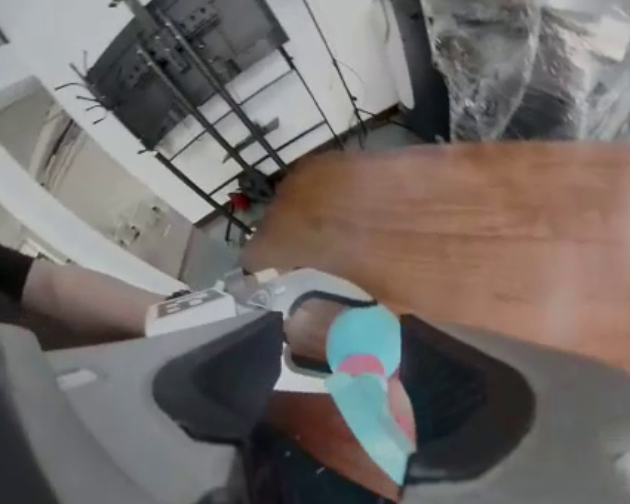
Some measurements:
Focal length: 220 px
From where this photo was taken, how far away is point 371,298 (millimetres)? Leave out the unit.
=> 226
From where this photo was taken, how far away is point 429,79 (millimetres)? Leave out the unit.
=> 876
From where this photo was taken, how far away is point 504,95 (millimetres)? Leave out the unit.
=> 299
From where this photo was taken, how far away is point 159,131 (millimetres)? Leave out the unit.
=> 1179
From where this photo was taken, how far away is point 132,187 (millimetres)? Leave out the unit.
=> 2955
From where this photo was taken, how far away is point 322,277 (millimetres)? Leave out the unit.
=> 215
